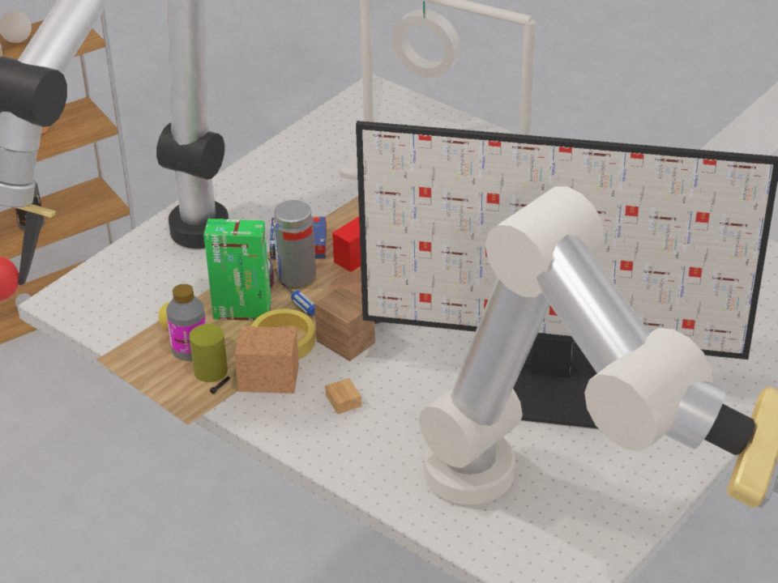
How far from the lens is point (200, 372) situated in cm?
233.4

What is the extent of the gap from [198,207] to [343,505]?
0.616 meters

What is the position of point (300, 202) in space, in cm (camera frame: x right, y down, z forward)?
(-13.4, -13.6, 245.8)

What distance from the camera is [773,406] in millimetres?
1716

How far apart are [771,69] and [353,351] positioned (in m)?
2.552

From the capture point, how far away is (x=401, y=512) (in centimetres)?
214.0

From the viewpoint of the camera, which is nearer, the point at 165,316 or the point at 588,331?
the point at 588,331

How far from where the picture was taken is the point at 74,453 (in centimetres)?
341.6

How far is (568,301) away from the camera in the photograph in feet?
5.777

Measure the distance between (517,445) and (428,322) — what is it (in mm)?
216

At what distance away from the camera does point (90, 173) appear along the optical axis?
4.208 m

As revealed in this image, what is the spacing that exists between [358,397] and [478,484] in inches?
9.70

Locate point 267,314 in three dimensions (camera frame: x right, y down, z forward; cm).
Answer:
(-18.1, 3.4, 242.0)

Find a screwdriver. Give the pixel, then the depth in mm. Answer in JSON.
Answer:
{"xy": [301, 301], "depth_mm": 2452}

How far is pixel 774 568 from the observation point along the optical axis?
3.140m

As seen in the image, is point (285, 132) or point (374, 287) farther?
point (285, 132)

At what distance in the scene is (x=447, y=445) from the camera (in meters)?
2.103

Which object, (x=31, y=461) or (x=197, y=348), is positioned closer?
(x=197, y=348)
